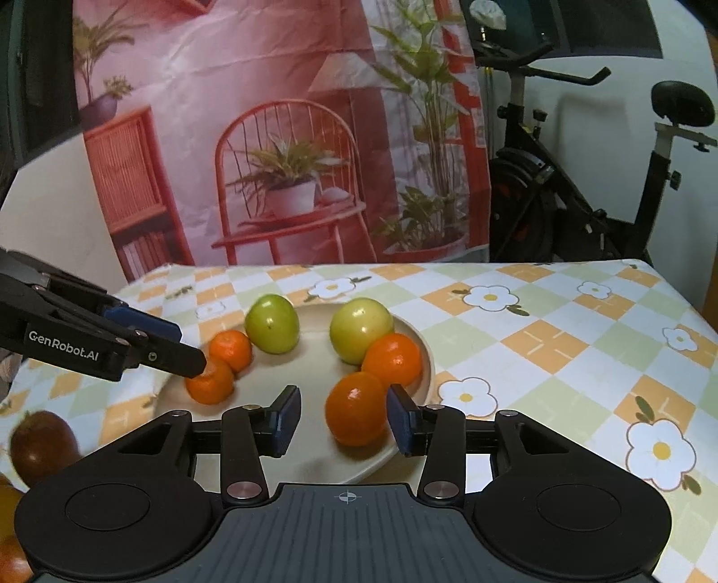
Find the distance between the table at <561, 323> and the camera.
A) 17 cm B) 11 cm C) 25 cm
C
Distance of the exercise bike at <562, 184> from the lens?
A) 44 cm B) 87 cm C) 175 cm D) 350 cm
B
Give me the depth of the printed backdrop at <278, 134>.
A) 80 cm B) 22 cm C) 42 cm
A
Estimate depth: the surface at <532, 252>.
A) 62 cm B) 110 cm
B
